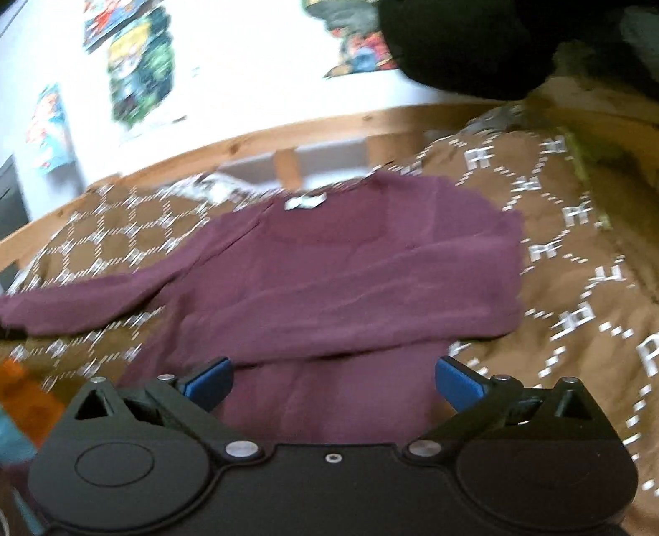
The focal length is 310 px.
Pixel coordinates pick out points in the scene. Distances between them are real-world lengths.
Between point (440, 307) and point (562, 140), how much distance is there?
0.274 m

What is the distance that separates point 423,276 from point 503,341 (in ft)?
0.309

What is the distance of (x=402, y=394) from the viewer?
192 millimetres

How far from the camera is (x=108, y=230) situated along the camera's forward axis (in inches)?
18.86

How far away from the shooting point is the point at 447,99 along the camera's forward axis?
554 mm

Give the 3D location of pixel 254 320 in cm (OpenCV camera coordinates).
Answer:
(-7.1, 4.9, 28.6)

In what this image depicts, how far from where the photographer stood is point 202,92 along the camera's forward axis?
0.616 m

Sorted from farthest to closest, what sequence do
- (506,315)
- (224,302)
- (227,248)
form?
(227,248) → (224,302) → (506,315)

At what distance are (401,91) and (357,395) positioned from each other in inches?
23.69

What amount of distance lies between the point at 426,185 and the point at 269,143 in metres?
0.377

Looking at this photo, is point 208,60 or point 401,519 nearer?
point 401,519

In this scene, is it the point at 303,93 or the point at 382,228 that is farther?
the point at 303,93

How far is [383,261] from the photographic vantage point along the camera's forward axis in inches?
12.12

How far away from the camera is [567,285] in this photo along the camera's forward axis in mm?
190

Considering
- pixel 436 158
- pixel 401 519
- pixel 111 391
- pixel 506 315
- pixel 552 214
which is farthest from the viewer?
pixel 436 158

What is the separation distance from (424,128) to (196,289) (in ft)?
1.614

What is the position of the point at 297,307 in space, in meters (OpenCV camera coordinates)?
(-0.031, 0.037, 0.296)

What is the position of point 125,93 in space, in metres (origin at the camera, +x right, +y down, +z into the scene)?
(-0.556, -0.485, 0.617)

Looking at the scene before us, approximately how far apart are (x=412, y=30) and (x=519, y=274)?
0.996 ft

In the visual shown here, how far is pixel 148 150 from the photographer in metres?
0.693

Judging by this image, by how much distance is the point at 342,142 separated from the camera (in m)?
0.601

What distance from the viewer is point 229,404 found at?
209 mm

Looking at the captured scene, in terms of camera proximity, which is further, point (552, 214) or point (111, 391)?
point (552, 214)
